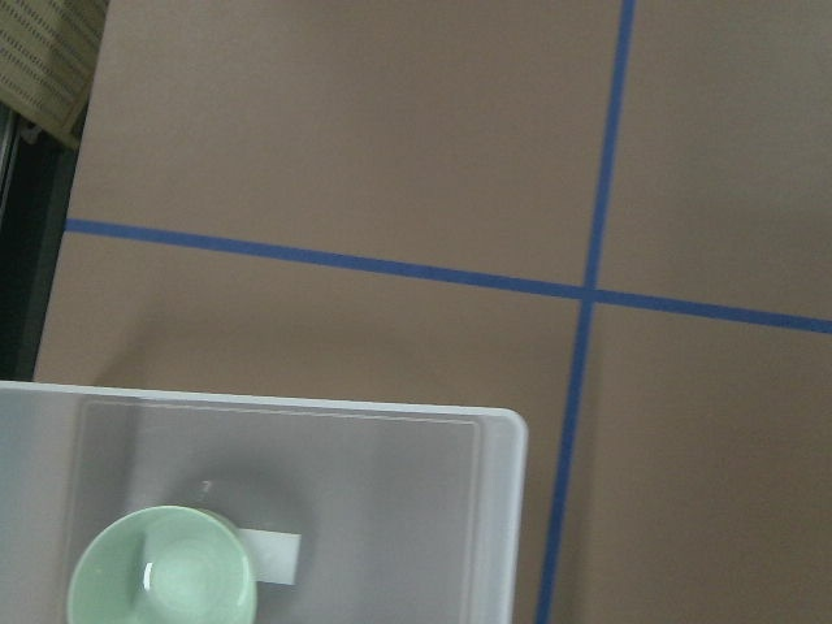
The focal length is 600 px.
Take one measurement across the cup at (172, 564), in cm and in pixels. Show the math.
Actual size ≈ 10.3 cm
Opposite edges: (77, 564), (251, 564)
Apparent size = 251 - 77 = 174 px
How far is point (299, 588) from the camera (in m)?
0.412
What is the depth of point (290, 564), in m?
0.414
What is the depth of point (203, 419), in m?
0.420
